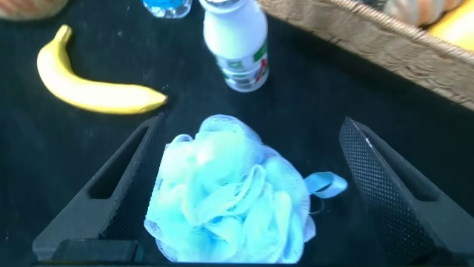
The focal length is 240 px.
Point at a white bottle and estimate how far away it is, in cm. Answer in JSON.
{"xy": [235, 30], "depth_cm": 16.7}
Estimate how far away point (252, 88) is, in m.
0.27
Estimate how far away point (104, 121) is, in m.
0.31
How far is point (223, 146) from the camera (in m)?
0.18
